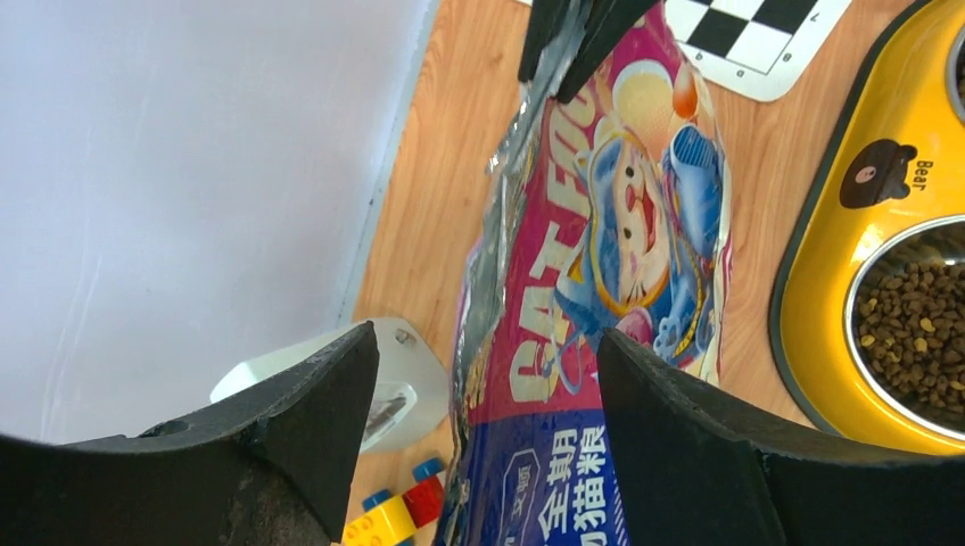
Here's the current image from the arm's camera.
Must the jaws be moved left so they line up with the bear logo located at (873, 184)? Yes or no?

No.

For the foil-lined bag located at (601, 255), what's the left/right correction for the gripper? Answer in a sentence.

Measured sideways from the fingers, the position of the foil-lined bag located at (601, 255) is 4.3 centimeters right.

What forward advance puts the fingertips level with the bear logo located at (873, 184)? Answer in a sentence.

In the pointing direction, the distance still to close between the jaws and the bear logo located at (873, 184) is 17.7 centimeters.

